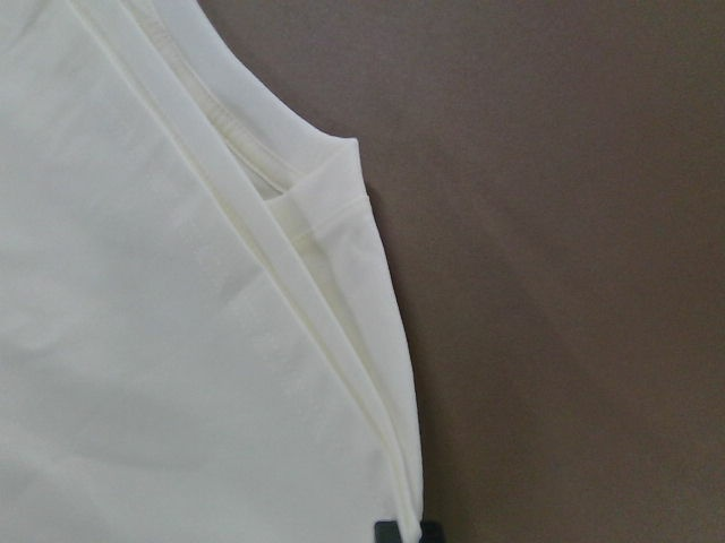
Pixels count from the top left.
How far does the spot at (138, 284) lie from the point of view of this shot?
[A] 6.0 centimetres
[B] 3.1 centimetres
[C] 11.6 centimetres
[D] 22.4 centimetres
D

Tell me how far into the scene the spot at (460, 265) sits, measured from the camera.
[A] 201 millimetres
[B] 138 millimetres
A

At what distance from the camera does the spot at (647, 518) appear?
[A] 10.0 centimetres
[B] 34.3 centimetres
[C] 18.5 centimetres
C

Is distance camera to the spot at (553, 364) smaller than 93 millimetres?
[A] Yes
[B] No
B

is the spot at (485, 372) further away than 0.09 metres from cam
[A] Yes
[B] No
A

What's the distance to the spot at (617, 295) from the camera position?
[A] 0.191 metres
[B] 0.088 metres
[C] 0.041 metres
A

